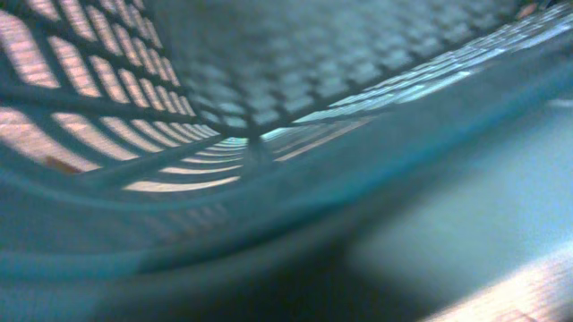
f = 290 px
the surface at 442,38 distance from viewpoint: 30 cm
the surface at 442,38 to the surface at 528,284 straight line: 30 cm
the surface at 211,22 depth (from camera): 27 cm
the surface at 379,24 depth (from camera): 29 cm
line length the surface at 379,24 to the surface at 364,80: 6 cm
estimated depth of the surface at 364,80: 29 cm
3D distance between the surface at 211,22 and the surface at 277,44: 6 cm
